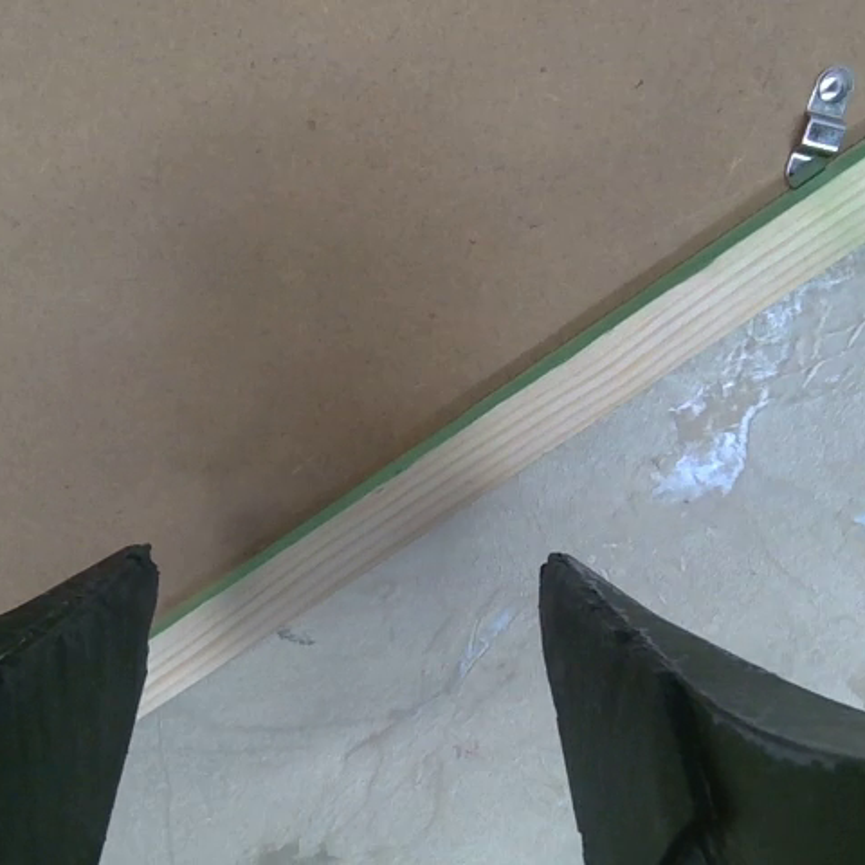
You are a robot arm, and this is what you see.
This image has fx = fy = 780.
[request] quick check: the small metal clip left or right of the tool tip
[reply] right
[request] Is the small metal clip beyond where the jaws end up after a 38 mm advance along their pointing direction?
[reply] Yep
